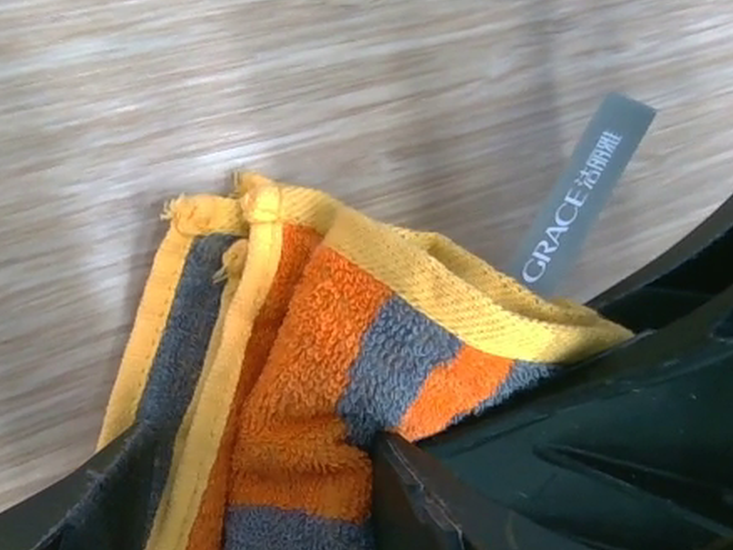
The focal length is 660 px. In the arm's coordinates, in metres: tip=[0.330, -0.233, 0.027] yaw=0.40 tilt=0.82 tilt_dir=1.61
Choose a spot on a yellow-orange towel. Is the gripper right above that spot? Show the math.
Yellow-orange towel: pixel (305, 326)
Going straight down, the gripper lands at: (264, 443)
Gap right in the picture ~ 0.003 m
Gap up in the picture ~ 0.027 m
Picture right, in the arm's axes = (cos(yaw), sin(yaw)) = (cos(0.40), sin(0.40)) = (0.921, 0.389)
Picture up, in the arm's axes = (-sin(yaw), cos(yaw)) = (-0.389, 0.921)
Move = gap right * picture right + gap up * picture up = 0.003 * (0.921, 0.389) + 0.027 * (-0.389, 0.921) = (-0.008, 0.026) m
Target = tip + move = (0.330, -0.233) + (-0.008, 0.026) = (0.322, -0.207) m
Length of the move = sqrt((-0.008)**2 + 0.026**2) = 0.027 m
Lined up (within 0.02 m)? 0.027 >= 0.02, so no
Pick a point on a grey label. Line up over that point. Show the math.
Grey label: pixel (606, 146)
Going straight down, the gripper lands at: (264, 443)
Gap right in the picture ~ 0.072 m
Gap up in the picture ~ 0.066 m
Picture right, in the arm's axes = (cos(yaw), sin(yaw)) = (cos(0.40), sin(0.40)) = (0.921, 0.389)
Picture up, in the arm's axes = (-sin(yaw), cos(yaw)) = (-0.389, 0.921)
Move = gap right * picture right + gap up * picture up = 0.072 * (0.921, 0.389) + 0.066 * (-0.389, 0.921) = (0.041, 0.089) m
Target = tip + move = (0.330, -0.233) + (0.041, 0.089) = (0.371, -0.144) m
Length of the move = sqrt(0.041**2 + 0.089**2) = 0.098 m
Lined up already (within 0.02 m)? 0.098 >= 0.02, so no
